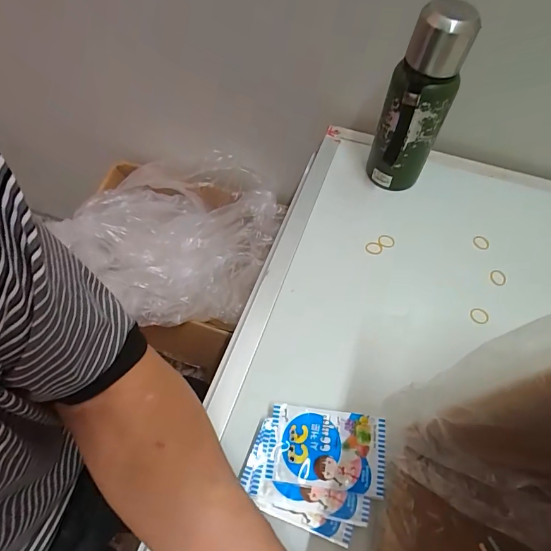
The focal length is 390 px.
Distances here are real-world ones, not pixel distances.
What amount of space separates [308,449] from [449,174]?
44.5 cm

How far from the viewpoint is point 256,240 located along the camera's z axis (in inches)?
28.52

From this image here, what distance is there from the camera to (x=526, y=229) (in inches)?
21.50

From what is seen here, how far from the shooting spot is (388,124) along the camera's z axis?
47.4 centimetres

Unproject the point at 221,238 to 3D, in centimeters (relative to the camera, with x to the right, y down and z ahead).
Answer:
(-9.9, -6.7, 71.4)

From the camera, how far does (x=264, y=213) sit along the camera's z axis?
696mm

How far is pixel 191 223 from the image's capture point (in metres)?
0.710

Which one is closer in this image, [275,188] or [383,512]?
[383,512]

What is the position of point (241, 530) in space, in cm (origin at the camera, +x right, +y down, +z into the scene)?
(-2.2, 16.0, 23.7)

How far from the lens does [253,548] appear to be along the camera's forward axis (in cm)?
23.1

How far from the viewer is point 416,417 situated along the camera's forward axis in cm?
32.5

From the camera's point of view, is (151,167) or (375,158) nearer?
(375,158)

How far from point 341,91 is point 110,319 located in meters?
0.363

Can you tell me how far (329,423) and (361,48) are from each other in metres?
0.325

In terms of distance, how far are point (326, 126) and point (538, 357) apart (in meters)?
0.480

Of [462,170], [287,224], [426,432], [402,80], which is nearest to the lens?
[426,432]

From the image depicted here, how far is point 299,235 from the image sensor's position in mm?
507

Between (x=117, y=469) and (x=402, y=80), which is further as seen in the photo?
(x=402, y=80)

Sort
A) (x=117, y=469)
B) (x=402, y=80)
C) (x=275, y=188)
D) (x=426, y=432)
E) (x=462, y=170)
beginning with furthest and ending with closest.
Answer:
(x=275, y=188) → (x=462, y=170) → (x=402, y=80) → (x=426, y=432) → (x=117, y=469)

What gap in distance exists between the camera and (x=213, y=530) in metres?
0.235

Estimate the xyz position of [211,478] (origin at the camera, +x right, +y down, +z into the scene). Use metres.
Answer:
(-0.042, 0.134, 0.251)

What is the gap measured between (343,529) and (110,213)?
609 mm

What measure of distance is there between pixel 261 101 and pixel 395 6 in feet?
0.954
